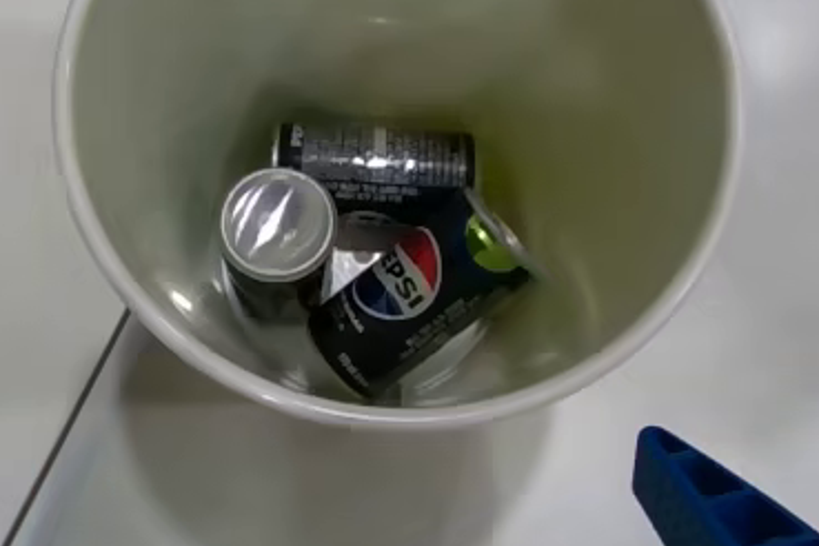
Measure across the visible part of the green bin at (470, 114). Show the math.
Real span ~ 20.3 cm
Endpoints: (56, 114), (735, 114)
Span in pixels = 735 - 56 = 679 px
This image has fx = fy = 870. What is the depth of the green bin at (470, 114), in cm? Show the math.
Depth = focal length * real span / span in pixels = 870 * 20.3 / 679 = 26.0 cm
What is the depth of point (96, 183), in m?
0.275
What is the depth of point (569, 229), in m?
0.367
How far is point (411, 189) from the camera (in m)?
0.416
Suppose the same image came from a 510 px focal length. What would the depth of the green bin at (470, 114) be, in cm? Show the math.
Depth = focal length * real span / span in pixels = 510 * 20.3 / 679 = 15.2 cm
